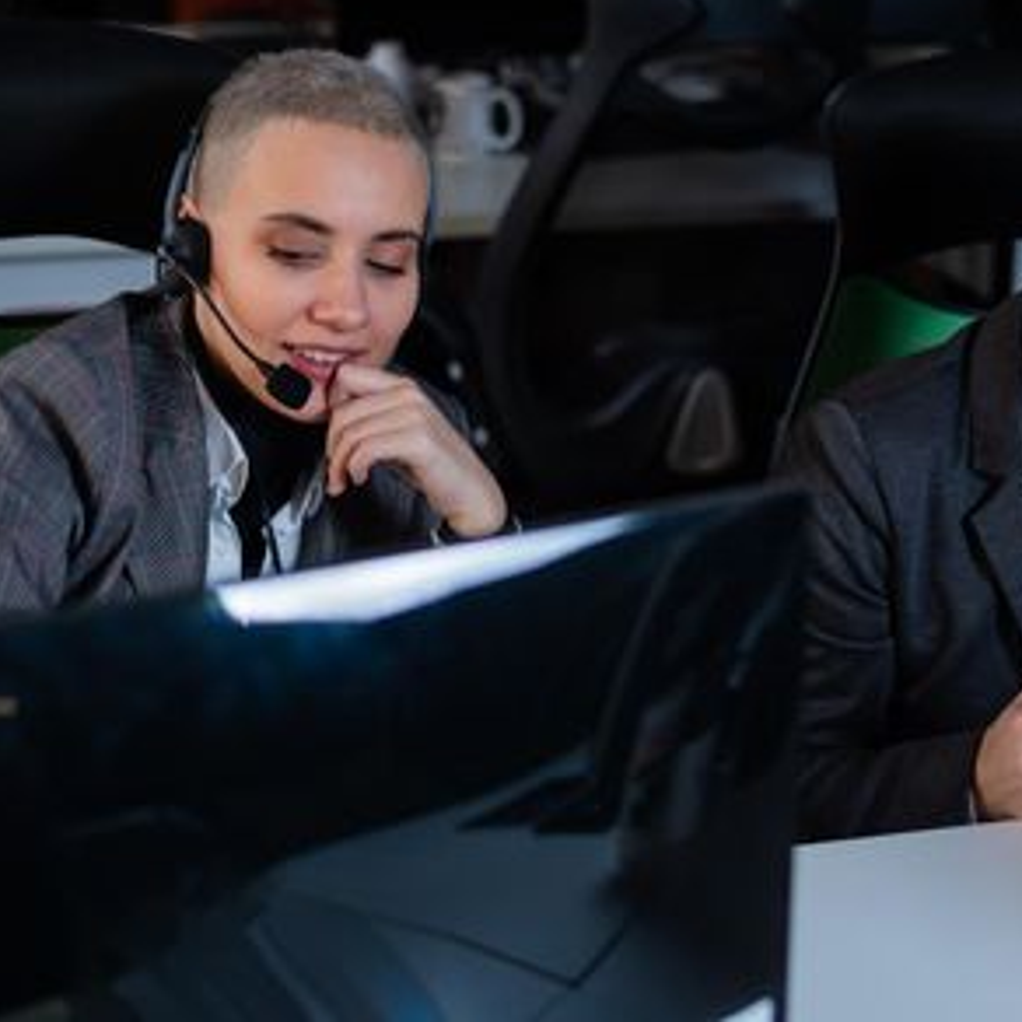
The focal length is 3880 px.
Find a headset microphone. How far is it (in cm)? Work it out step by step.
Pixel: (274, 376)
Edge pixels: (162, 246), (302, 407)
Span in the image = √((302 - 162)² + (407 - 246)²) = 213 px
Physical span ≈ 14.7 cm
Distance from the camera = focal length × physical span / span in the image = 3880 × 14.7 / 213 = 267.8 cm
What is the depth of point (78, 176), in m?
3.001
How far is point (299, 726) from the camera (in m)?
1.863
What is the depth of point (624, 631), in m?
1.934
